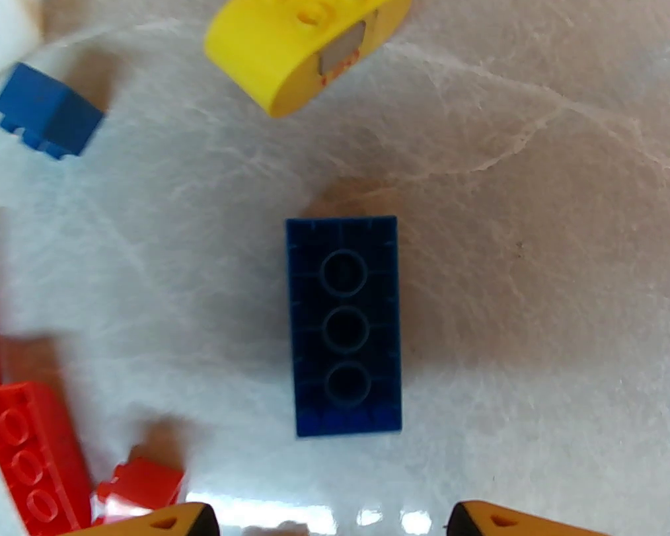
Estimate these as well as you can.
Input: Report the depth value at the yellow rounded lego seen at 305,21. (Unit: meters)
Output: 0.111 m
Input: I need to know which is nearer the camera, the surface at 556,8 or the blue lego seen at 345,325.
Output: the blue lego seen at 345,325
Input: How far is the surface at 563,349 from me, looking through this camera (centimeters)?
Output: 15.6 cm
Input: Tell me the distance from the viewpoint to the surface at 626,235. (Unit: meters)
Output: 0.159 m
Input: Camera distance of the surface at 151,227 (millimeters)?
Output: 145 mm
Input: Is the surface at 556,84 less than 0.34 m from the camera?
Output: yes
